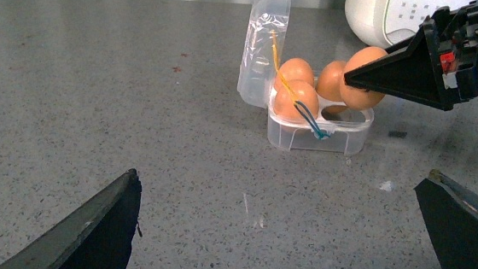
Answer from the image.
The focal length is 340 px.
Test item: indicate whether the egg seen at 364,75 is located left or right of the gripper.
The answer is right.

Is the target, the box seen at 317,135, left or right of where the fingers are?
I'd say right.

Report the depth value at the egg seen at 364,75. (Unit: cm)
28.3 centimetres from the camera.

